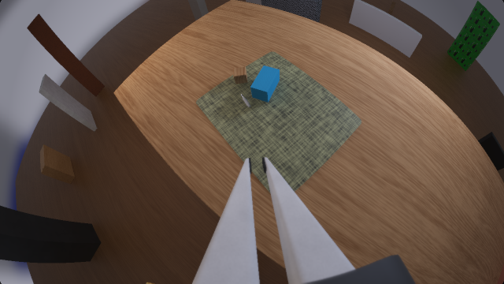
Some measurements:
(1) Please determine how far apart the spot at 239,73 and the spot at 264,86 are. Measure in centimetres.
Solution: 8.0
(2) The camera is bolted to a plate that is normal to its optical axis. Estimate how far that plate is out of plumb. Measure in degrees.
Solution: 67
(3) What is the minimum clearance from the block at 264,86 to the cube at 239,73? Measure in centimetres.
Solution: 3.0
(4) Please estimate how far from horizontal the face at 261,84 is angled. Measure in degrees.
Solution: 0
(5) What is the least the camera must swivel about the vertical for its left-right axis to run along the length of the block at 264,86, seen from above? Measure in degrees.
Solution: 65
